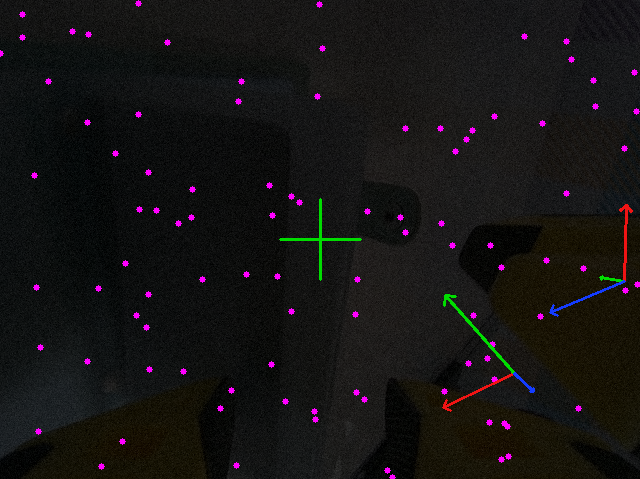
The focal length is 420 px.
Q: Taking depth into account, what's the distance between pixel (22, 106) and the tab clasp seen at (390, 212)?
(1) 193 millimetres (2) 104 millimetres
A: (2) 104 millimetres
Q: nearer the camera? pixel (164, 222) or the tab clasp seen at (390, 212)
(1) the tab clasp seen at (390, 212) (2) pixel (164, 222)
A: (2) pixel (164, 222)
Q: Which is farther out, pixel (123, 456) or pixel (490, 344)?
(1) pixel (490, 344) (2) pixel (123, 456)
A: (1) pixel (490, 344)
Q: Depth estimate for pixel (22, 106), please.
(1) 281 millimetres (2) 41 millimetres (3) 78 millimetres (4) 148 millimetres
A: (3) 78 millimetres
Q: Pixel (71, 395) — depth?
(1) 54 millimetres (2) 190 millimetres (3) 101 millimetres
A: (3) 101 millimetres
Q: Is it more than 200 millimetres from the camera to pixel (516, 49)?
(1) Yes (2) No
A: (1) Yes
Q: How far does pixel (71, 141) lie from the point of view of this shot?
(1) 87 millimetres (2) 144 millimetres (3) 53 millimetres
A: (1) 87 millimetres
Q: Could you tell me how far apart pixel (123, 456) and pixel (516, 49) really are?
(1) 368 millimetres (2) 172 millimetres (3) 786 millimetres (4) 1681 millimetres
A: (1) 368 millimetres
